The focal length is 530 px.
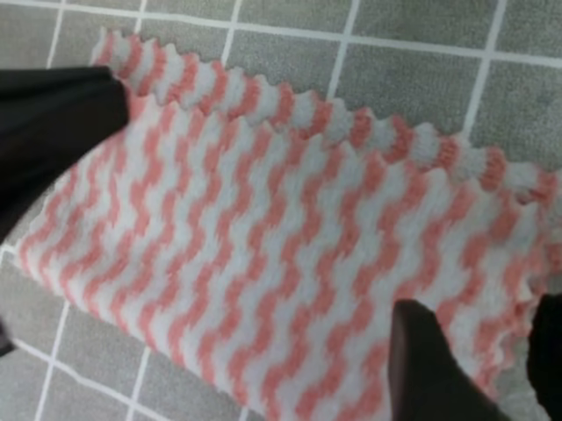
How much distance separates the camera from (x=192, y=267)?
0.673 feet

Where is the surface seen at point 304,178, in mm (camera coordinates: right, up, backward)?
(12, 17, -187)

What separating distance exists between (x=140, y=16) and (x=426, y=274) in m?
0.162

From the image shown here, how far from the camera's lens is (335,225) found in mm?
182

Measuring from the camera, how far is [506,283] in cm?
15.4

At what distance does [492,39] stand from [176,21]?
12.4 cm

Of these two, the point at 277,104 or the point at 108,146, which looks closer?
the point at 277,104

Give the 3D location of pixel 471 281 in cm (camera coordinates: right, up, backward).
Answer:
(5.9, -1.7, -15.9)

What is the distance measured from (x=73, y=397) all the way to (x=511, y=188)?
7.60 inches

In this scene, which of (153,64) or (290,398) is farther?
(153,64)

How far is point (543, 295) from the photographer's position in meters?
0.154

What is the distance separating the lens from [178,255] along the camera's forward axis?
0.210 metres

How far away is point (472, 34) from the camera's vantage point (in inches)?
6.65

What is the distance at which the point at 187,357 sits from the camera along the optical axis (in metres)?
0.193

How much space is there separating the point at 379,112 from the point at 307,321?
0.245ft

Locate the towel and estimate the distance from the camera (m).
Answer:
(290,236), 0.189 m

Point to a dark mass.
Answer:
[52, 131]

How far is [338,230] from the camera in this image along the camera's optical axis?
0.181m
